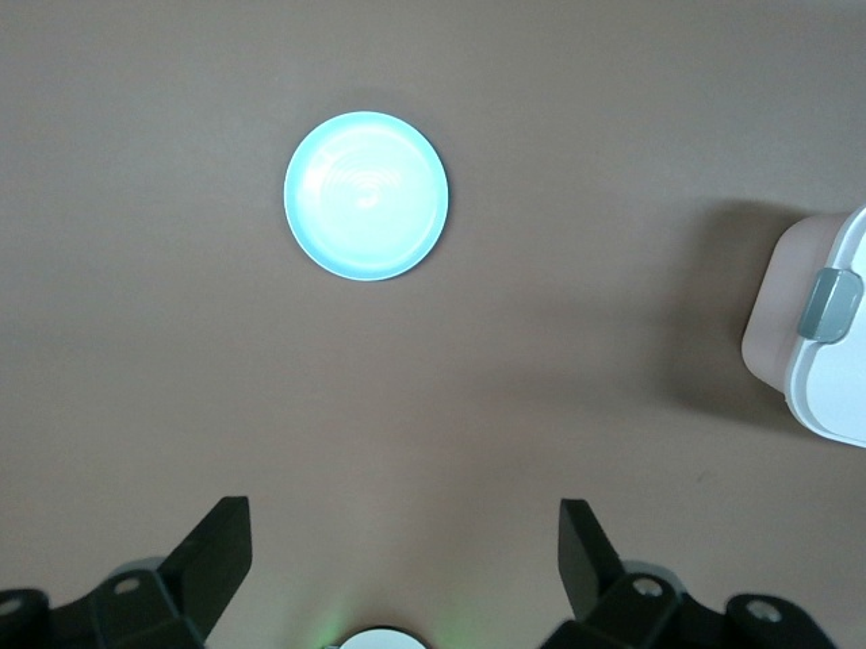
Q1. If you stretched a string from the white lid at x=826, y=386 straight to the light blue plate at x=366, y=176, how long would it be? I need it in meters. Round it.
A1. 0.50

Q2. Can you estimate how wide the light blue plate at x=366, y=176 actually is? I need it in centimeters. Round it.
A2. 18

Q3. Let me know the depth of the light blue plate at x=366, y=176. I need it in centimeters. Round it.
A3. 59

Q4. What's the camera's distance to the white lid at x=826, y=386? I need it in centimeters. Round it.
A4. 47

